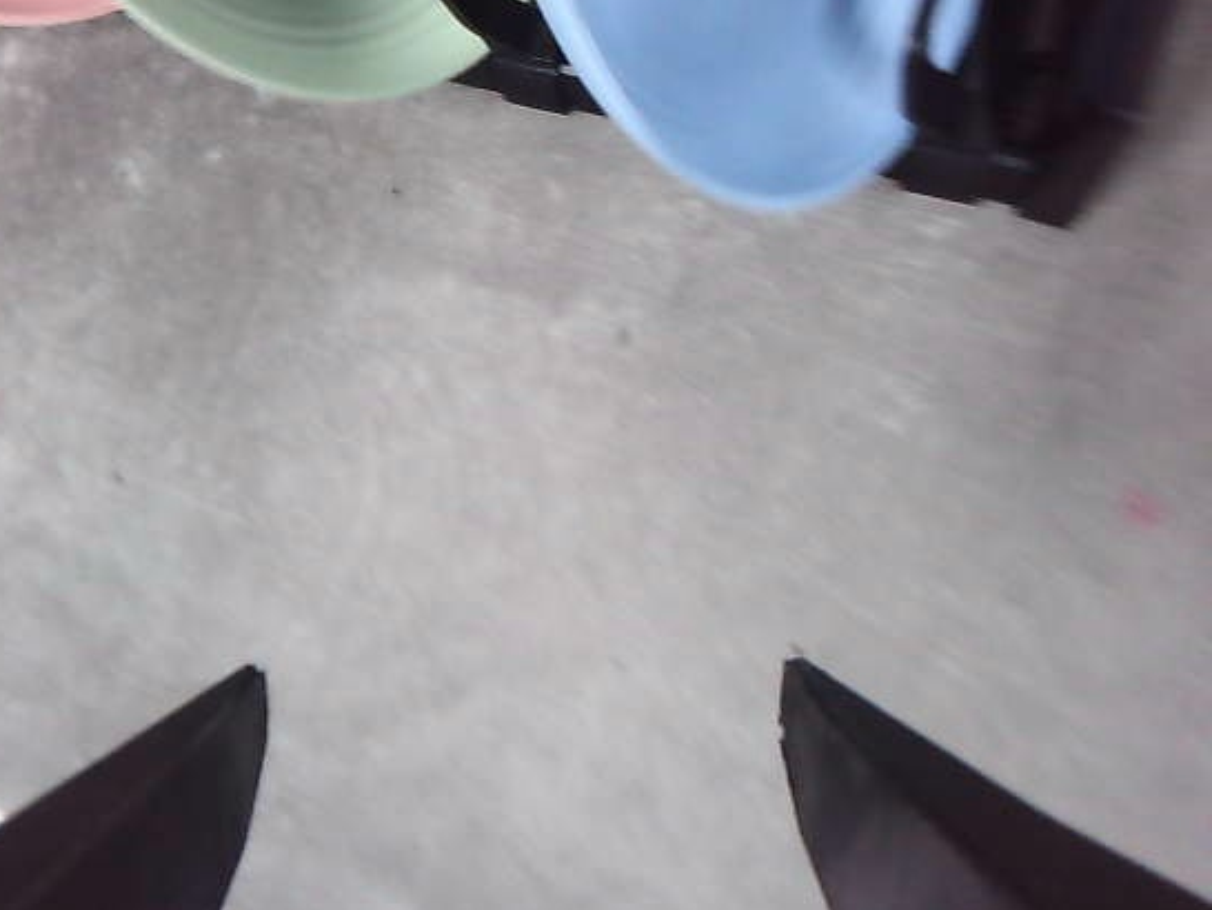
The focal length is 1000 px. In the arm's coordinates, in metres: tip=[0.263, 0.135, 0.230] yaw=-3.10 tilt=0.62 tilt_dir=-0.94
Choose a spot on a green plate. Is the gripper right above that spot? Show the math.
Green plate: pixel (327, 14)
Going straight down, the gripper lands at: (759, 634)
Offset right in the image ≈ -0.114 m
Offset up in the image ≈ 0.186 m
Image right, in the arm's axes = (cos(yaw), sin(yaw)) = (cos(-3.10), sin(-3.10)) = (-0.999, -0.042)
Image up, in the arm's axes = (-sin(yaw), cos(yaw)) = (0.042, -0.999)
Move = offset right * image right + offset up * image up = -0.114 * (-0.999, -0.042) + 0.186 * (0.042, -0.999) = (0.122, -0.181) m
Target = tip + move = (0.263, 0.135) + (0.122, -0.181) = (0.385, -0.046) m
Distance to move = sqrt(0.122^2 + (-0.181)^2) = 0.218 m
Lined up (within 0.02 m)? 0.218 >= 0.02, so no
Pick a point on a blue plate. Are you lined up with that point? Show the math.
Blue plate: pixel (740, 47)
Going straight down, the gripper lands at: (759, 634)
Offset right in the image ≈ 0.007 m
Offset up in the image ≈ 0.156 m
Image right, in the arm's axes = (cos(yaw), sin(yaw)) = (cos(-3.10), sin(-3.10)) = (-0.999, -0.042)
Image up, in the arm's axes = (-sin(yaw), cos(yaw)) = (0.042, -0.999)
Move = offset right * image right + offset up * image up = 0.007 * (-0.999, -0.042) + 0.156 * (0.042, -0.999) = (0.000, -0.156) m
Target = tip + move = (0.263, 0.135) + (0.000, -0.156) = (0.263, -0.021) m
Distance to move = sqrt(0.000^2 + (-0.156)^2) = 0.156 m
Lined up (within 0.02 m)? 0.156 >= 0.02, so no
